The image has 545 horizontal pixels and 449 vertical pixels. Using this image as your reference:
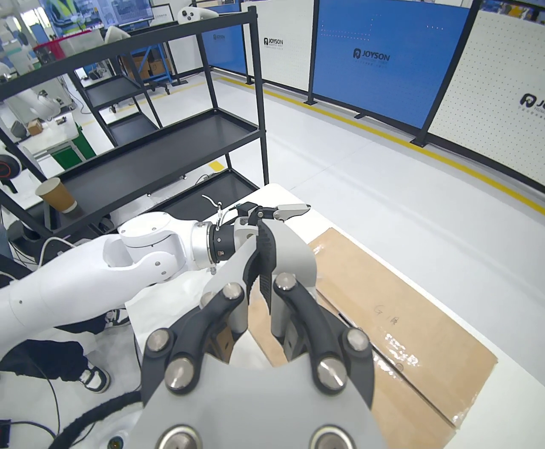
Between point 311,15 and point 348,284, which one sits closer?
point 348,284

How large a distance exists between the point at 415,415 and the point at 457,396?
6.0 centimetres

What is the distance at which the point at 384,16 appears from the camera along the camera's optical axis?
1.636 metres

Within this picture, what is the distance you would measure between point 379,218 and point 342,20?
2.096 metres

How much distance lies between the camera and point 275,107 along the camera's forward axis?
270.3cm

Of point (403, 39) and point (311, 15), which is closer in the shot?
point (403, 39)

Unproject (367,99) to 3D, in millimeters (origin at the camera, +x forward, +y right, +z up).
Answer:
(2188, 1088, 1403)

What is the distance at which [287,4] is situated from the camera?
7.289ft

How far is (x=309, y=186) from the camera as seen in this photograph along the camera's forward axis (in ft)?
5.552

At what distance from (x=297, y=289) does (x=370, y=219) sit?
1.531 m

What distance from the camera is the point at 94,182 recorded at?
25.62 inches

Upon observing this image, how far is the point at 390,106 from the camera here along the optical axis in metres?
2.045

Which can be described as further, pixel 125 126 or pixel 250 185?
pixel 125 126

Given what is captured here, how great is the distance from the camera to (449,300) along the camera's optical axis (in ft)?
3.489

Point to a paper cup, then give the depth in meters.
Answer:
(55,195), 0.540 meters

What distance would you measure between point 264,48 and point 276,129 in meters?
1.550

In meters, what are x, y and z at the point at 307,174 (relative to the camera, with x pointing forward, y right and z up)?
(1.789, 0.332, 0.438)

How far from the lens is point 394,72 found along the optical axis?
1.838m
